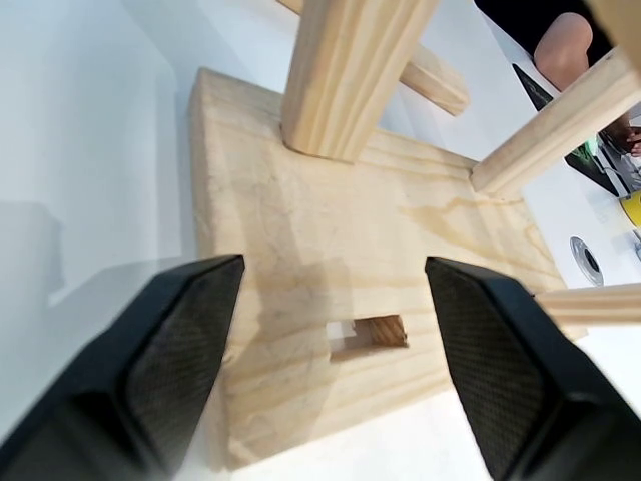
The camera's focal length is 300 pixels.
Q1. Guess how far the surface at (176, 91) is from the lens. Roughly is fine. Use a full sentence.
A1. The photo places the surface at (176, 91) at a depth of 6 inches.

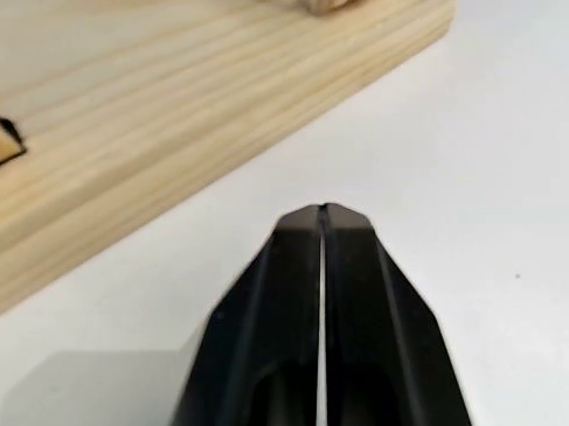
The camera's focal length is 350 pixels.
Q2. Guess how far the surface at (57, 220) is from the lens. Roughly is fine. Use a full sentence.
A2. The photo places the surface at (57, 220) at a depth of 4 inches.

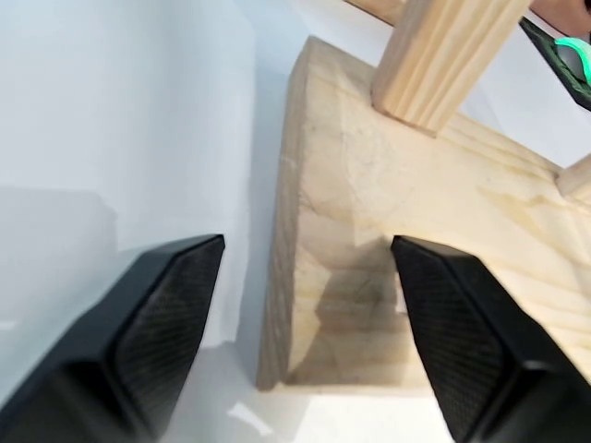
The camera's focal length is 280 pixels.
Q3. Guess how far the surface at (367, 149) is from the lens. Roughly is fine. Use a full sentence.
A3. The photo places the surface at (367, 149) at a depth of 5 inches.

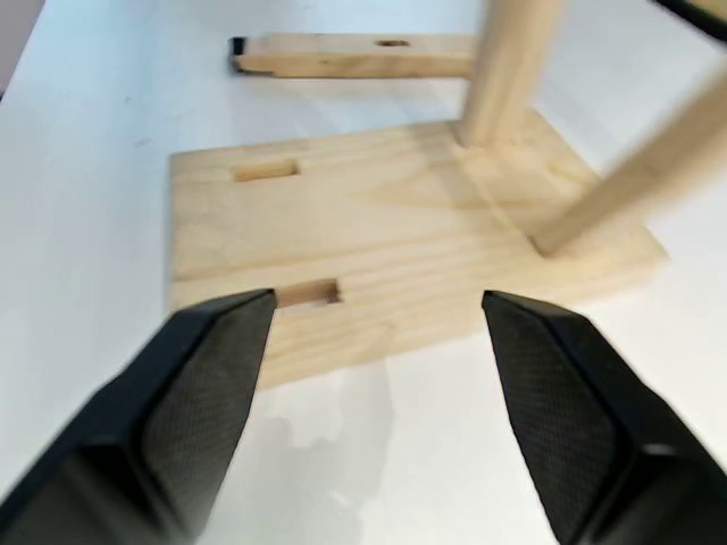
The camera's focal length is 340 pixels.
Q4. Guess how far the surface at (379, 402) is from the lens. Roughly is fine. Use a full sentence.
A4. The photo places the surface at (379, 402) at a depth of 6 inches.

